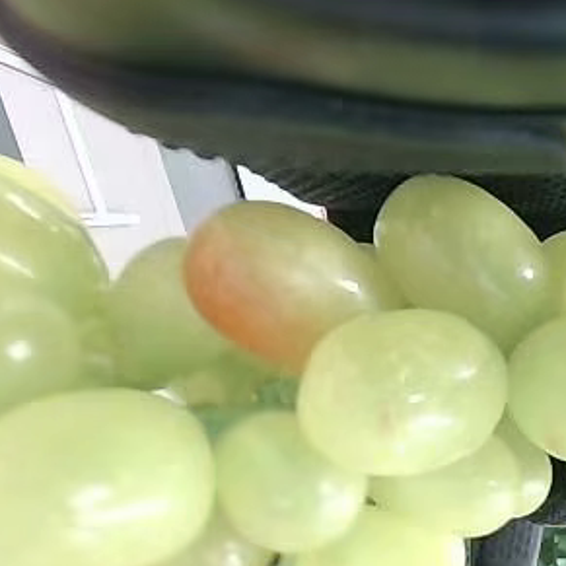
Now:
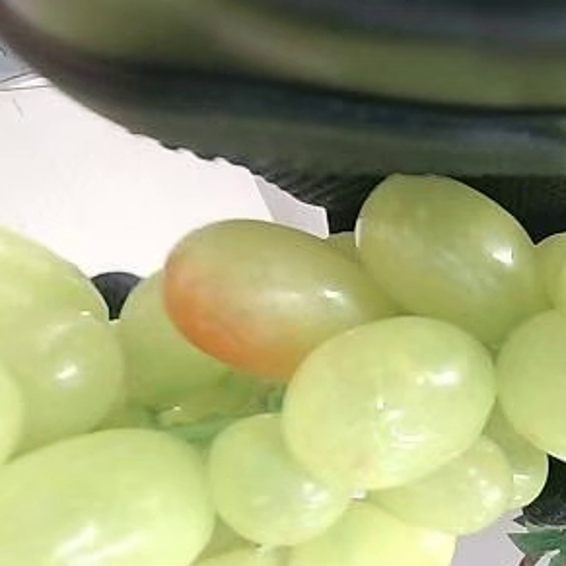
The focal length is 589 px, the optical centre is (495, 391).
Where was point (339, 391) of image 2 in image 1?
moved
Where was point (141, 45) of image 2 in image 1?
on the gripper
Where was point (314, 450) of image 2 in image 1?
moved
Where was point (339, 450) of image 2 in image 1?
moved
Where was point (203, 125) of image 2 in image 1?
on the gripper
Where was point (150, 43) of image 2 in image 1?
on the gripper
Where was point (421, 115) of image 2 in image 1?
on the gripper
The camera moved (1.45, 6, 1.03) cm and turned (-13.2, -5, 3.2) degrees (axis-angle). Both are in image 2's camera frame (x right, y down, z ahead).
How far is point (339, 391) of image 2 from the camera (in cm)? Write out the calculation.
Same point in image 1: it moved, so can't triangulate
Depth ≈ 7.3 cm
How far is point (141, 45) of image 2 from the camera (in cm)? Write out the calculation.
Same point in image 1: it moves with the camera, so can't triangulate
Depth ≈ 4.5 cm
